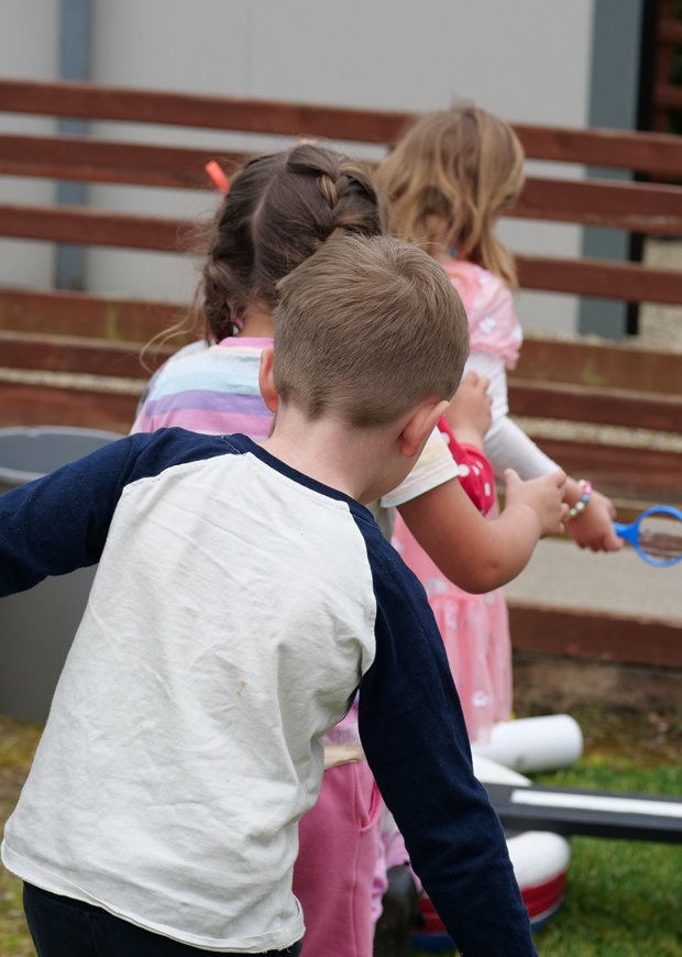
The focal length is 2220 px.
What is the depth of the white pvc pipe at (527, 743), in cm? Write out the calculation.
Edge pixels: (473, 750), (582, 737)
Physical size ≈ 31.9 cm
Apparent size = √((582 − 473)² + (750 − 737)²) = 110 px
Depth = focal length × physical size ÷ apparent size = 2220 × 31.9 ÷ 110 = 643.8 cm
